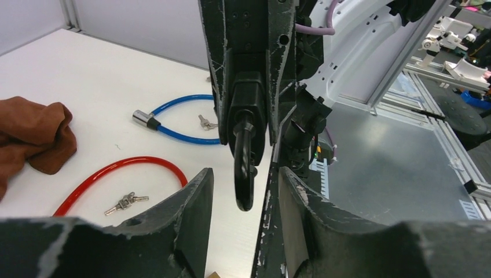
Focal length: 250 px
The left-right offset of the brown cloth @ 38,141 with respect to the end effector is 34.9 centimeters left.
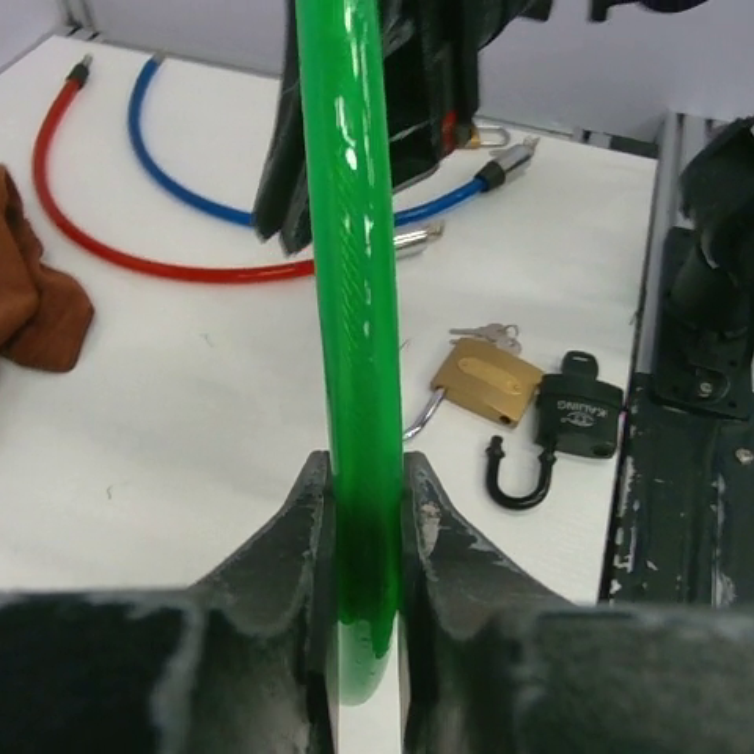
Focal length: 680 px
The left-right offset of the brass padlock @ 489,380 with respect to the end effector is 7.9 centimeters right.
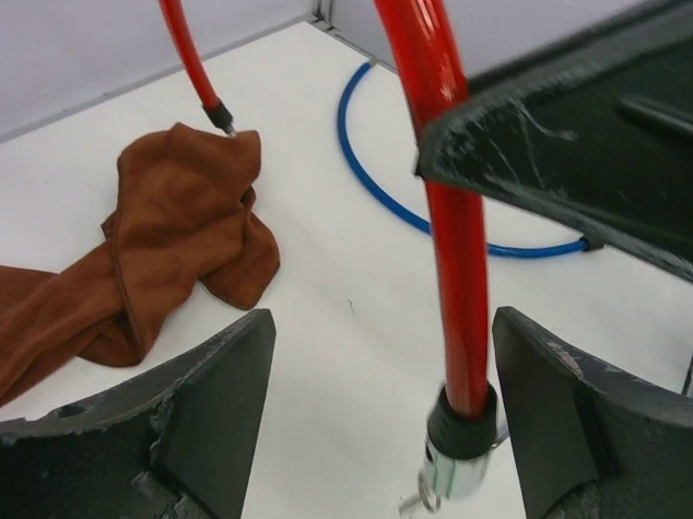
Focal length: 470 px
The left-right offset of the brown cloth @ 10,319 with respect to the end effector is 28.7 centimeters left.
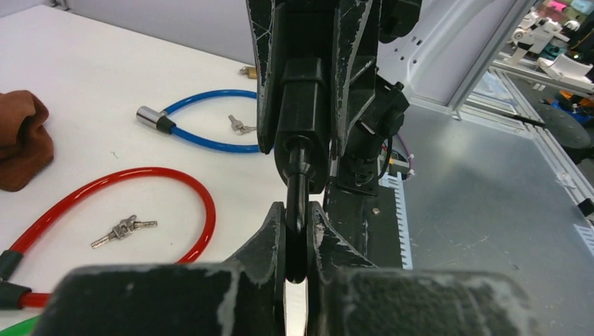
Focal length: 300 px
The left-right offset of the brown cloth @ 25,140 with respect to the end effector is 35.2 centimeters left.
